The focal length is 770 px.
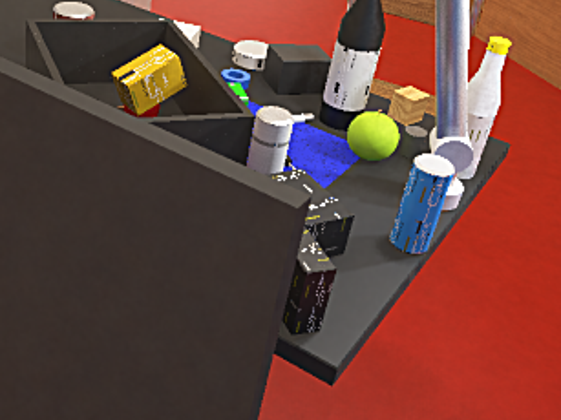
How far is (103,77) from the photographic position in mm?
1354

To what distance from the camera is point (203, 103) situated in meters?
1.227

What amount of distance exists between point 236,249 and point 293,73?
3.148ft

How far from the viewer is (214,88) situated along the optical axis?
3.873 ft

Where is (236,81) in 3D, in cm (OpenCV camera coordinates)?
(-8.3, -24.2, 143.2)

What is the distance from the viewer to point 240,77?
1.471 metres

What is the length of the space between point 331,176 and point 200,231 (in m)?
0.711

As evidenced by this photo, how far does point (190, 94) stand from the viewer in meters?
1.274

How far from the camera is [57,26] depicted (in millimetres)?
1262

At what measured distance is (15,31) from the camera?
1.492 meters

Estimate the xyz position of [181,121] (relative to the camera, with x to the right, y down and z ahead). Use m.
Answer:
(-0.135, -0.122, 1.040)

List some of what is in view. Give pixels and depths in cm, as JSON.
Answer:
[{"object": "bottle", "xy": [485, 101], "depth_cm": 122.8}, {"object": "box", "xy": [296, 68], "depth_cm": 143.8}, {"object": "can", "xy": [421, 203], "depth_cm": 104.2}]

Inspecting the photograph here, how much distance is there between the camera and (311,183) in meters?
1.072
